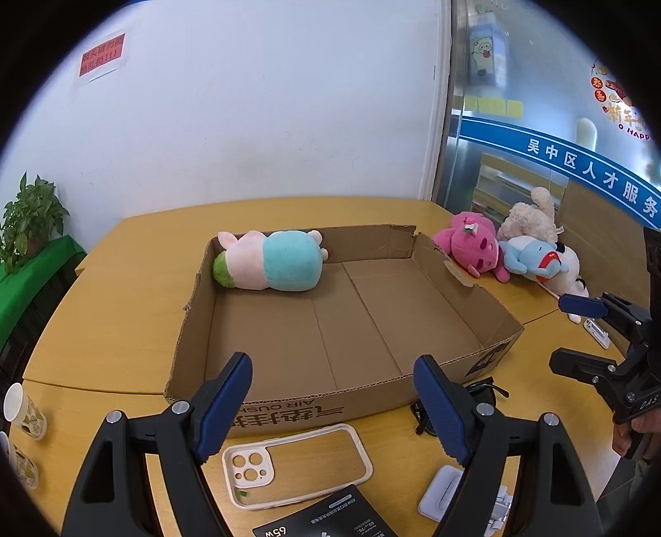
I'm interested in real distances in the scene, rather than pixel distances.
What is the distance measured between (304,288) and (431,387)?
0.353m

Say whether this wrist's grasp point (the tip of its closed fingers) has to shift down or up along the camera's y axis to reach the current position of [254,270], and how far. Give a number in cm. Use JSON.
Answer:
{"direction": "up", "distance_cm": 6.0}

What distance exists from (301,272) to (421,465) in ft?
1.076

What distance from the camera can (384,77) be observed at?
0.712m

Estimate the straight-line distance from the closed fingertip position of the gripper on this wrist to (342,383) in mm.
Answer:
192

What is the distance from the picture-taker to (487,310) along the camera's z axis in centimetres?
35.6

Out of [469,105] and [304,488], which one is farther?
[469,105]

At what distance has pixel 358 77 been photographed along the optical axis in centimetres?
69.7

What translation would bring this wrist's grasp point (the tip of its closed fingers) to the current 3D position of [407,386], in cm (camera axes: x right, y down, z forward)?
(7.8, 6.8, 10.8)

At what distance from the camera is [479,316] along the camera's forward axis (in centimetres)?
37.2

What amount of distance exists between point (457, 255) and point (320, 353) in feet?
1.388

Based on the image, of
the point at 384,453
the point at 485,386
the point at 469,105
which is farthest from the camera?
the point at 469,105

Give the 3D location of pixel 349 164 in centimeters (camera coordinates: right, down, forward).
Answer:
(6.6, -47.5, 91.0)

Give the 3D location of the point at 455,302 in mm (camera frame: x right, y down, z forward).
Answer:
(226, 31, 430)

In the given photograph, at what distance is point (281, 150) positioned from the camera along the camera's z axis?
81.0 centimetres

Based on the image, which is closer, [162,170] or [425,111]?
[162,170]

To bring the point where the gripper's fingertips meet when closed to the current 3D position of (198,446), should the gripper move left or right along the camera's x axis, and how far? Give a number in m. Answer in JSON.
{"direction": "left", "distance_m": 0.038}

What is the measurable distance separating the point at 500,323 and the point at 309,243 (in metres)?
0.334

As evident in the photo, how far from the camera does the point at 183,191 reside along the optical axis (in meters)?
0.781

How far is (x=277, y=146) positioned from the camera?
795 millimetres

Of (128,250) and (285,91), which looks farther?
(285,91)

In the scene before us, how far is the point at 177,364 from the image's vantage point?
0.694 ft

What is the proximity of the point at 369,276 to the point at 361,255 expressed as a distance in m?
0.070

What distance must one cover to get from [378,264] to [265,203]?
1.704ft

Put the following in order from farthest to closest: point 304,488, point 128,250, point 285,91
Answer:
point 285,91, point 128,250, point 304,488

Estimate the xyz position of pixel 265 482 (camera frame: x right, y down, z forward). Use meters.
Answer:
(-0.067, 0.197, 0.193)

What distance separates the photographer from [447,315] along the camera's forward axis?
0.419m
